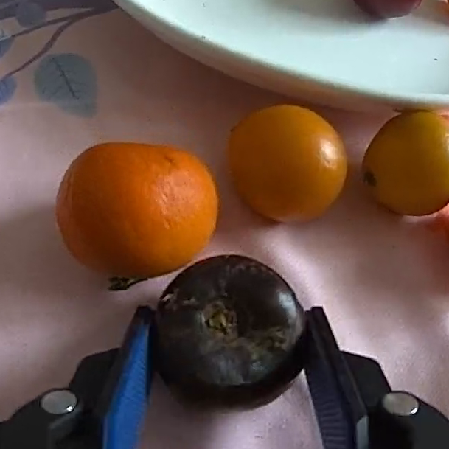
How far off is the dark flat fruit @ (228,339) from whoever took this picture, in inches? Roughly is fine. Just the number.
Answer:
4
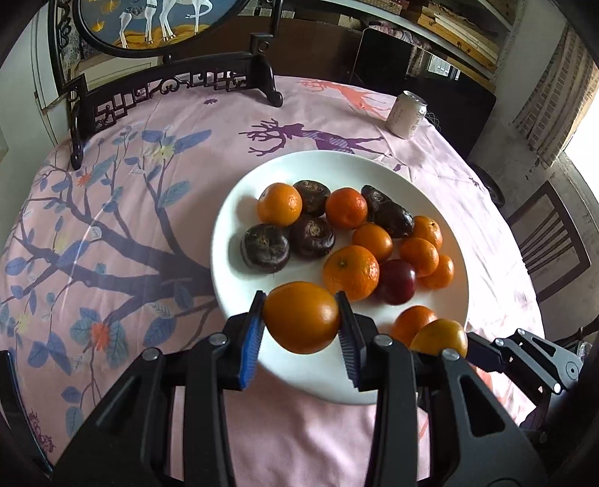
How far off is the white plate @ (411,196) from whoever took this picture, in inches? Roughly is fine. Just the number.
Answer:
10
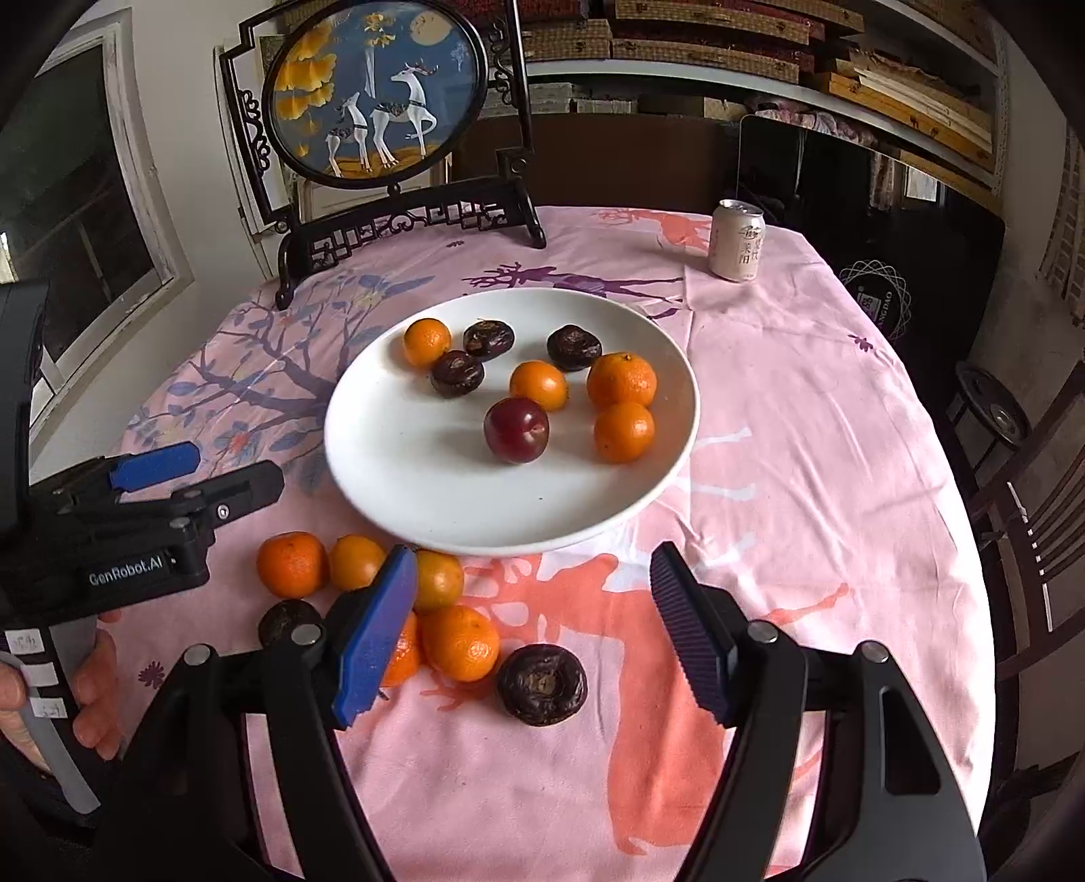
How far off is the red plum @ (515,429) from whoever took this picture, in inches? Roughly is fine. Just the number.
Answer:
10
